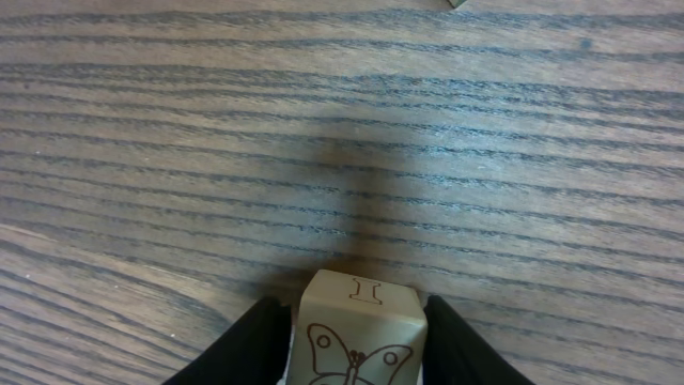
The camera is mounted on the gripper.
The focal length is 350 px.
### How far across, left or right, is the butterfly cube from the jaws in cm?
Right 0.5cm.

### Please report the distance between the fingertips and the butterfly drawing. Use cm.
1.8cm.

